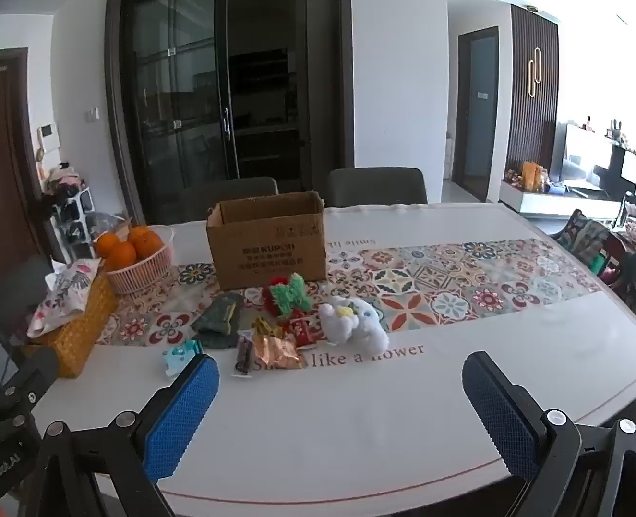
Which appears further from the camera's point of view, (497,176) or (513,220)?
(497,176)

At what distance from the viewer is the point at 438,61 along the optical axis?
137.6cm

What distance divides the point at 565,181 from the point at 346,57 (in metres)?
2.847

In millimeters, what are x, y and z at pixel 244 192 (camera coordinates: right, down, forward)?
(-252, -226, 975)

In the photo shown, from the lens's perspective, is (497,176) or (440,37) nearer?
(440,37)

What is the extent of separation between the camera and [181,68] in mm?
1426

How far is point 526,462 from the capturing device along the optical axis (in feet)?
0.170

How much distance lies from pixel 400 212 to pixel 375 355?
1.957 feet

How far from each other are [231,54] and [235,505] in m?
2.092

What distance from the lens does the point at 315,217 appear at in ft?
1.802

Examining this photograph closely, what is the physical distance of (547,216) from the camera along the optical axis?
230.3 centimetres

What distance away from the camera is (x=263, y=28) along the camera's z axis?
1.442 metres

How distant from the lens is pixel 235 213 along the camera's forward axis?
0.679m

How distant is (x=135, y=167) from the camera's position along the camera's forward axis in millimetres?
1700

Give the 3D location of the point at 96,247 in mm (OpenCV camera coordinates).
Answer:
(-612, -37, 649)

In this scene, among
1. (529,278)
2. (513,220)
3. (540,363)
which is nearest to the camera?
(540,363)

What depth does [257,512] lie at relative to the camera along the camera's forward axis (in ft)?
0.783

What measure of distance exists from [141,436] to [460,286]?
2.044ft

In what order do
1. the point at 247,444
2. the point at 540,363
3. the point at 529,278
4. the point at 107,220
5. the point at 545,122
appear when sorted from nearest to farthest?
the point at 247,444 < the point at 540,363 < the point at 529,278 < the point at 107,220 < the point at 545,122

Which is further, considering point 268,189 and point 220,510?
point 268,189

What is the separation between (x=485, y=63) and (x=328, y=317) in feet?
12.316

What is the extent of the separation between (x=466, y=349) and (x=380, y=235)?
0.429 meters

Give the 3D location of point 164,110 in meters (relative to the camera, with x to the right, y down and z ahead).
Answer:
(-1.005, -0.958, 1.553)
